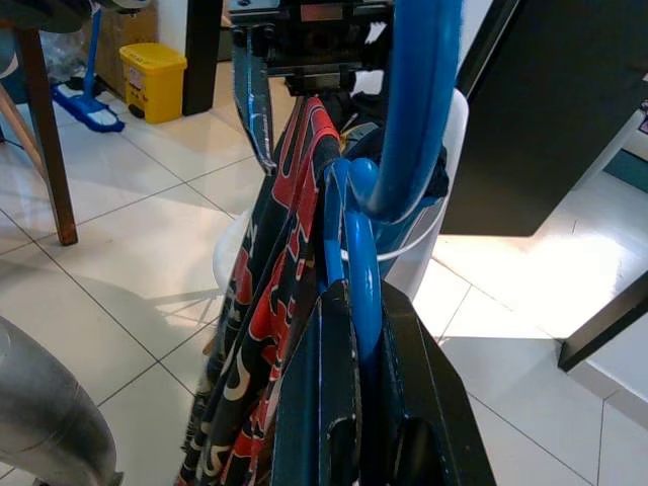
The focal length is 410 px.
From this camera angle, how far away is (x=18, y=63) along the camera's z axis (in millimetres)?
907

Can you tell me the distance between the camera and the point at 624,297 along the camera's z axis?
1089mm

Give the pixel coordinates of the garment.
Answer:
(274, 282)

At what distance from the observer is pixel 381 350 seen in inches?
3.03

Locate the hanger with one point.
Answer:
(416, 111)

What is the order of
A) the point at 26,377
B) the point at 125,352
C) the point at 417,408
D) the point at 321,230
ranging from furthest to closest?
the point at 125,352, the point at 26,377, the point at 321,230, the point at 417,408

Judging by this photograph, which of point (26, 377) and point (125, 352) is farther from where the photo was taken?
point (125, 352)

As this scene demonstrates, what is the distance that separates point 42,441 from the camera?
1.201 ft

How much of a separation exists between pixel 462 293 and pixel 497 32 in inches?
29.46

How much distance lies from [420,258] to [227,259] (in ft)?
1.298

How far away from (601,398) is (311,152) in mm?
1364

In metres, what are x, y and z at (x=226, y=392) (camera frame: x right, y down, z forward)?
(-0.059, 0.096, 0.243)

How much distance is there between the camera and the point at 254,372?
0.227 meters

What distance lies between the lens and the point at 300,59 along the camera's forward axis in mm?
199

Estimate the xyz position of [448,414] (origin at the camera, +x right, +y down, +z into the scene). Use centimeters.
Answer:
(2.0, 2.9, 6.5)

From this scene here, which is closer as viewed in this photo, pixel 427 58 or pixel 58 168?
pixel 427 58

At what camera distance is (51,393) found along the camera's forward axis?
1.171 ft

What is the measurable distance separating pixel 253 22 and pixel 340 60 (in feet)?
0.153

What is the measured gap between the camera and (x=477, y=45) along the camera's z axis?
1077mm
